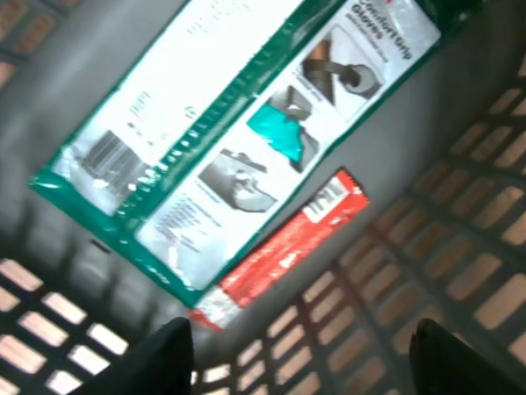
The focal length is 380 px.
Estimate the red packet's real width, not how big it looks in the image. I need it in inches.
About 1.1 inches
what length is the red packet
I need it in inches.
About 6.1 inches
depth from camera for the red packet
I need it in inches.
About 10.8 inches
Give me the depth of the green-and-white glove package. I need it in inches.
About 9.7 inches
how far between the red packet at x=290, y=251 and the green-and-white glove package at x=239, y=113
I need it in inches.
About 4.0 inches
